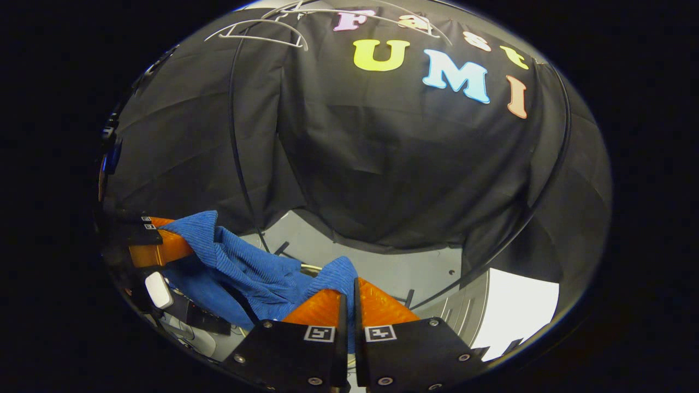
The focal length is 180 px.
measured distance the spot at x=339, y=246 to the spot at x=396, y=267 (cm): 42
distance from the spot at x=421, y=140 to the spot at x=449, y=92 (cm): 32
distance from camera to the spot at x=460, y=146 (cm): 68
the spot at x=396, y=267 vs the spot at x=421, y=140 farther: spot at x=396, y=267
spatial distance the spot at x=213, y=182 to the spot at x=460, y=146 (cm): 133
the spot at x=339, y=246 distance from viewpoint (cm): 116
